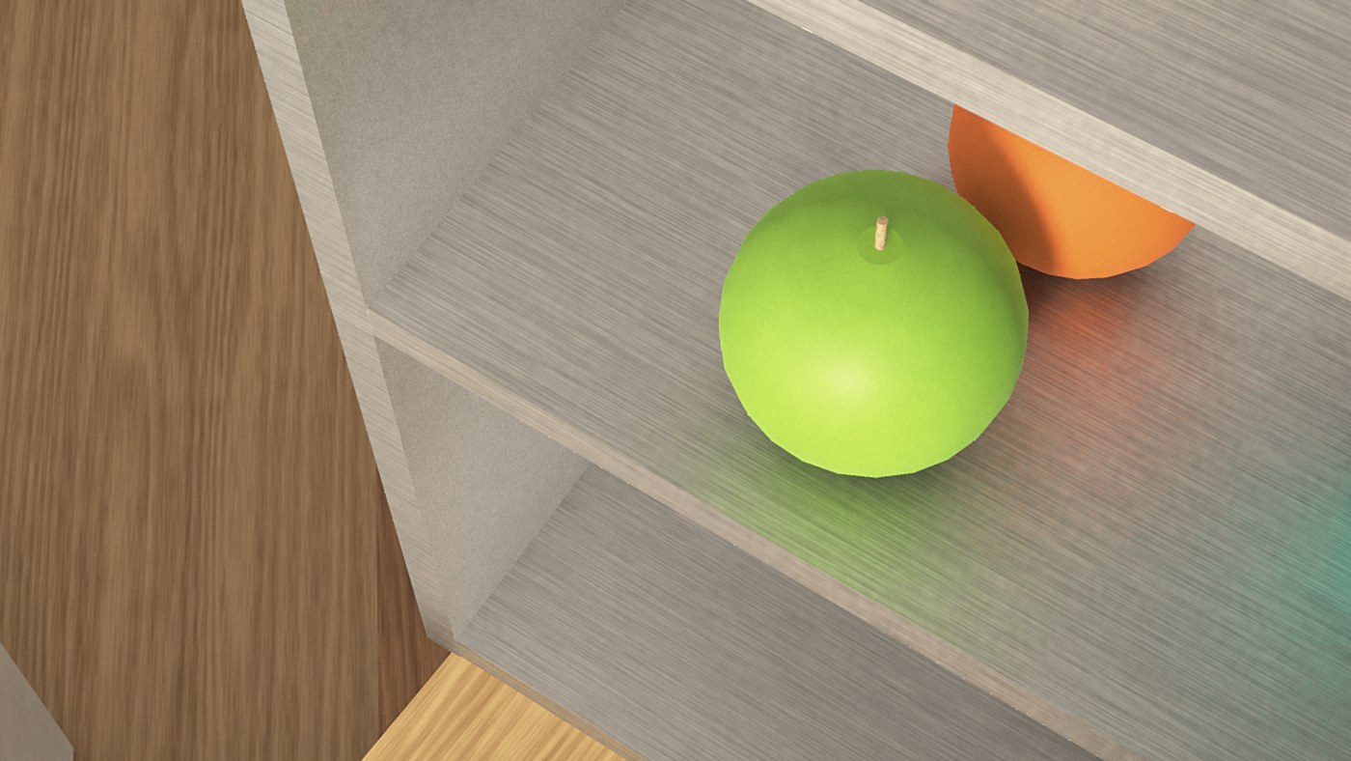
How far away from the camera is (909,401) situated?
52.6cm

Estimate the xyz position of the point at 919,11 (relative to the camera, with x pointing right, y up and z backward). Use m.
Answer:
(0.040, 0.060, -0.374)

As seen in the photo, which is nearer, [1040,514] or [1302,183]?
[1302,183]

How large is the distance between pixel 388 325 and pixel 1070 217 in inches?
7.06

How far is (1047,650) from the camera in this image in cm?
55.1

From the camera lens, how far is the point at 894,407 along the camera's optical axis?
52.6 centimetres

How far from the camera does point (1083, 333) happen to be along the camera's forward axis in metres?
0.595

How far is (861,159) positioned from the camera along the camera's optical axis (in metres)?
0.624

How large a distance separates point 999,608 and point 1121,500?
0.142ft

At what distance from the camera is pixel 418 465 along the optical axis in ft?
2.252

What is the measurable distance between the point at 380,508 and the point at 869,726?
0.196 m

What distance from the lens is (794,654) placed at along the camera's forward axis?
2.577ft

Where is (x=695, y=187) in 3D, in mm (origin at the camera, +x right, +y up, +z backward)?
(5, 52, -621)

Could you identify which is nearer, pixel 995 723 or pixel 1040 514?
pixel 1040 514

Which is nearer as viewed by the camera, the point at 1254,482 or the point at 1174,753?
the point at 1174,753

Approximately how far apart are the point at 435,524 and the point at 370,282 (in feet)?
0.469

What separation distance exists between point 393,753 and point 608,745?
74 millimetres

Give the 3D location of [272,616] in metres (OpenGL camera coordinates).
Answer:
(-0.313, -0.183, -1.784)

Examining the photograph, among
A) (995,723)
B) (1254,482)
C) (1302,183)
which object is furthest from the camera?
(995,723)

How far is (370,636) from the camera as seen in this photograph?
5.817 feet

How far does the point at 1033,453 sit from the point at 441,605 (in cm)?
26.0

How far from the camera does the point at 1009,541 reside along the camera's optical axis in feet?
1.855

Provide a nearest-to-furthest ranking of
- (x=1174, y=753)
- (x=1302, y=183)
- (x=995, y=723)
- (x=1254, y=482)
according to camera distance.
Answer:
(x=1302, y=183) < (x=1174, y=753) < (x=1254, y=482) < (x=995, y=723)
